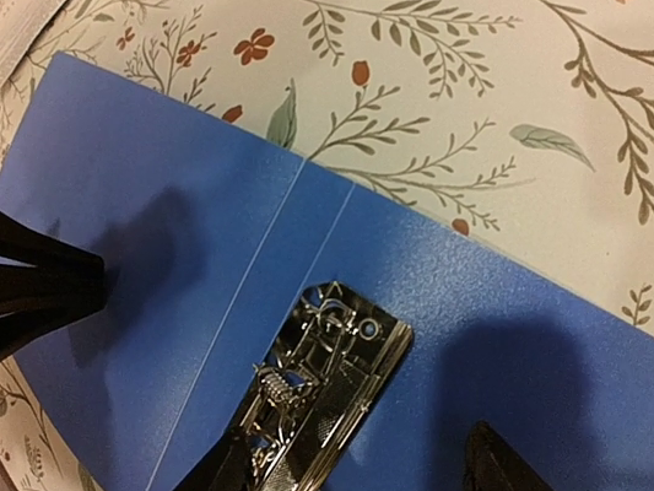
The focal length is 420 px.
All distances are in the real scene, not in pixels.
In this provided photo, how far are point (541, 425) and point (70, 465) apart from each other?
0.657ft

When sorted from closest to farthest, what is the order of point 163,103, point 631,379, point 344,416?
point 631,379, point 344,416, point 163,103

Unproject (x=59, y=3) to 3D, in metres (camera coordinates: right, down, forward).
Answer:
(-0.206, -0.179, 0.235)

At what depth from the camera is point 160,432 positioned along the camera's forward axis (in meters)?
0.135

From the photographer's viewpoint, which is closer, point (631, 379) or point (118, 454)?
point (631, 379)

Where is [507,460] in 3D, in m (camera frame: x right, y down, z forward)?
(0.035, 0.043, 0.071)

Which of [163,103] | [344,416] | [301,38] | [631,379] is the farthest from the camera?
[163,103]

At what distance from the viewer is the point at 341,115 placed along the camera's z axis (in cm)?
12.6

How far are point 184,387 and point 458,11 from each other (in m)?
0.154

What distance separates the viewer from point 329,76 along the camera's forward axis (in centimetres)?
13.0

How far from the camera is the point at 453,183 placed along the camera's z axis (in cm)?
10.9

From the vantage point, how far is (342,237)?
11.8 cm

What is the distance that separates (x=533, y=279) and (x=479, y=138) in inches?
1.62

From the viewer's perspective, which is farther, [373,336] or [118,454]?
[118,454]

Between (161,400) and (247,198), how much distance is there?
79 millimetres

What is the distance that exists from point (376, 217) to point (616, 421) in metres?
0.086

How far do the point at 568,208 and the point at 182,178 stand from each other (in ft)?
0.414

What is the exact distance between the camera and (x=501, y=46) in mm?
108

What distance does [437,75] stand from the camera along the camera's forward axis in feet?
0.378

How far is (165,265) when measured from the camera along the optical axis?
0.466 ft

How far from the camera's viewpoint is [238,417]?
120mm

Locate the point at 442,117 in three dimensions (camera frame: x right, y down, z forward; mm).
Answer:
(33, -37, 113)

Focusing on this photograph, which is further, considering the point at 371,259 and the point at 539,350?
the point at 371,259
